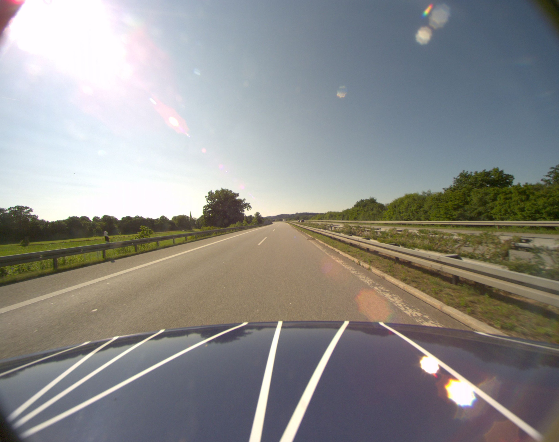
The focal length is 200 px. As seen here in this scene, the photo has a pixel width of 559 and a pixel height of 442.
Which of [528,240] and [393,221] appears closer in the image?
[528,240]

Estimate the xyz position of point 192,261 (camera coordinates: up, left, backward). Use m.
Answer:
(-1.68, 3.90, -8.65)

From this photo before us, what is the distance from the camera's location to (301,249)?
35.4ft

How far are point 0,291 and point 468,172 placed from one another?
49651 mm

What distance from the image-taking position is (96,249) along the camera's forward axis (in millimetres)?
8644

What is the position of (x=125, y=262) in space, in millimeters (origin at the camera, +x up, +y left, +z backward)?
(-1752, 6863, -8664)

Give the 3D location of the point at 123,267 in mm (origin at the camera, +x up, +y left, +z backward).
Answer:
(-1754, 6192, -7708)

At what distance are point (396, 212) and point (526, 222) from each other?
17.6 metres

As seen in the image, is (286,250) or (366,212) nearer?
(286,250)

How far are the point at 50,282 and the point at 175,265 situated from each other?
3363 mm

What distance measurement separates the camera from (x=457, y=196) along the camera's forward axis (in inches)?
842

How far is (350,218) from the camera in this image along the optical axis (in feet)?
176

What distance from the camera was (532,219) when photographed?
14.6 meters

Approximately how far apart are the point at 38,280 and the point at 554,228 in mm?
27902

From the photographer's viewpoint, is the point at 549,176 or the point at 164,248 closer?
the point at 164,248

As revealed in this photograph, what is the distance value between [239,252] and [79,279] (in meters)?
6.16

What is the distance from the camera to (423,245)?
18.7 ft

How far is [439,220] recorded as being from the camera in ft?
72.8

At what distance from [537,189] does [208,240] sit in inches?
1129

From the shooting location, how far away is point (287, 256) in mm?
9149

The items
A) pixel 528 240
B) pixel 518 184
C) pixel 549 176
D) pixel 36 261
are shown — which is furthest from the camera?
pixel 549 176

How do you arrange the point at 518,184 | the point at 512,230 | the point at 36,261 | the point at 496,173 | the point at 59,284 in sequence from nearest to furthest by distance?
the point at 59,284 → the point at 36,261 → the point at 512,230 → the point at 518,184 → the point at 496,173

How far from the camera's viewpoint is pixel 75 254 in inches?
306
